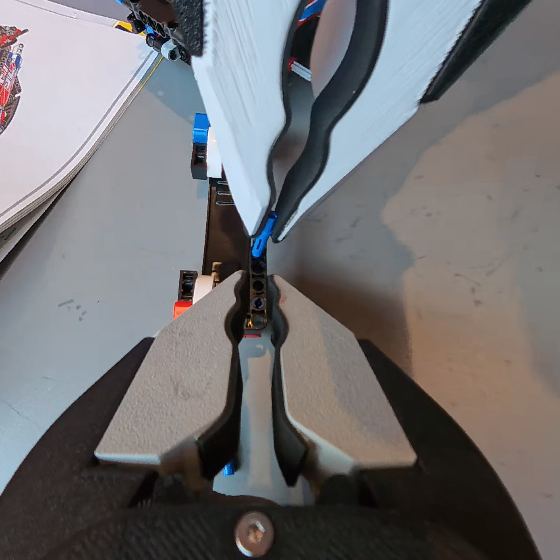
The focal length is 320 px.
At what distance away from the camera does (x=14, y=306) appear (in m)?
0.166

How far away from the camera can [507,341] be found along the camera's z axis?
0.153 meters

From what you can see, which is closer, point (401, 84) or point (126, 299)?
point (401, 84)

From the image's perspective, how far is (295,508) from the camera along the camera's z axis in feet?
0.165

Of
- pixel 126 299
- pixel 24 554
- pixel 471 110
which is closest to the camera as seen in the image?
pixel 24 554

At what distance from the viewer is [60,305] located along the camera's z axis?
0.166m

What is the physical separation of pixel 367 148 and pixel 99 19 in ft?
0.889

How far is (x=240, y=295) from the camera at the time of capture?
0.118 metres

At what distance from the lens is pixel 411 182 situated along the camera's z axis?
0.618ft

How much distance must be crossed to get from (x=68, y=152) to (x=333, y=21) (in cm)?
17.2

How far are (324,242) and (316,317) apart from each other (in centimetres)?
7.9

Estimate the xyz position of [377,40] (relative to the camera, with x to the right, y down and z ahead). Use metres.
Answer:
(0.022, -0.055, 0.082)

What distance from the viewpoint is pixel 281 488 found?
0.429ft

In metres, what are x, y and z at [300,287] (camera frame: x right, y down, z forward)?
(0.010, 0.005, 0.167)

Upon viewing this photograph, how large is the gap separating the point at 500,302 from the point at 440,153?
3.50 inches

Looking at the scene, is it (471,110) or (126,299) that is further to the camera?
(471,110)

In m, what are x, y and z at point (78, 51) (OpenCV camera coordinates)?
(-0.147, -0.163, 0.240)

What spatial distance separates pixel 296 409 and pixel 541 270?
6.16 inches

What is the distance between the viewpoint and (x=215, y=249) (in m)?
0.166

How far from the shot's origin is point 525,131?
0.651ft

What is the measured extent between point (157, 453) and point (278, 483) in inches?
3.62

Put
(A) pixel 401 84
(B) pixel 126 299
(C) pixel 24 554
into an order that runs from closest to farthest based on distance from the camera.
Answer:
1. (C) pixel 24 554
2. (A) pixel 401 84
3. (B) pixel 126 299
